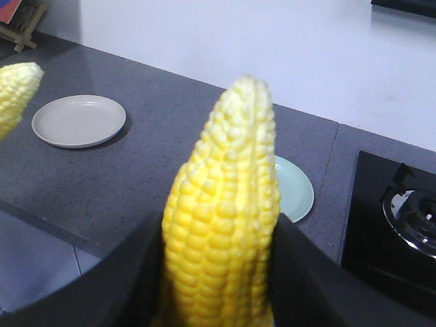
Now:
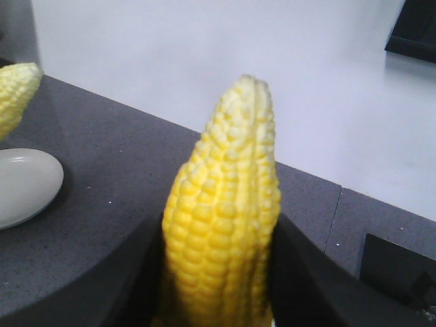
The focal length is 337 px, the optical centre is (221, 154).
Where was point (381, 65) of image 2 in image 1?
[368, 19]
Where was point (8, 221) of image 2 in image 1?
[92, 143]
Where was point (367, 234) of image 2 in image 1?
[359, 151]
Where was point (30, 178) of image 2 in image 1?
[99, 116]
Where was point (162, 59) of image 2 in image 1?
[193, 25]
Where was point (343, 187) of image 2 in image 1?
[339, 123]
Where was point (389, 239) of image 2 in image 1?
[376, 154]
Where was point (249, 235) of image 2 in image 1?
moved
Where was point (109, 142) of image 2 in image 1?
[152, 94]
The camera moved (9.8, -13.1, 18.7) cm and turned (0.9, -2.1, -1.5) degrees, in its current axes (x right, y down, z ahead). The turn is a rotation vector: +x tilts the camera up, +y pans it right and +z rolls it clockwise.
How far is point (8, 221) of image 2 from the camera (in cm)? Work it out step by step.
Same point in image 1: (92, 143)
Lens distortion: small
With the camera's turn undone = (92, 143) rotated by (-0.9, 2.1, 1.5) degrees = (106, 145)
Disparity in x = 106 − 8 = 98 px
Pixels from centre = 106 − 221 = -115 px
Depth = (focal length × move right − pixels from centre × move ahead) ÷ disparity = (337 × 9.8 − (-115) × 18.7) ÷ 98 = (3302.6 − (-2150.5)) ÷ 98 = 5453.1 ÷ 98 = 55.6 cm
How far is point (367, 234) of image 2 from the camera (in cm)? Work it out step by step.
Same point in image 1: (359, 151)
Lens distortion: small
With the camera's turn undone = (359, 151) rotated by (-0.9, 2.1, 1.5) degrees = (374, 160)
Disparity in y = 160 − 234 = -74 px
Pixels from centre = 160 − 154 = 6 px
Depth = (focal length × move down − pixels from centre × move ahead) ÷ disparity = (337 × (-13.1) − 6 × 18.7) ÷ (-74) = (-4414.7 − 112.2) ÷ (-74) = -4526.9 ÷ (-74) = 61.2 cm
